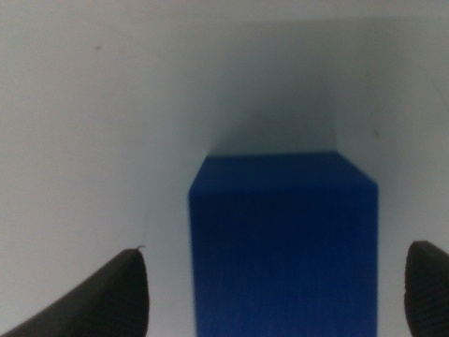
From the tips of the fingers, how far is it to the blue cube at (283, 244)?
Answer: The fingertips are 1 centimeter from the blue cube at (283, 244).
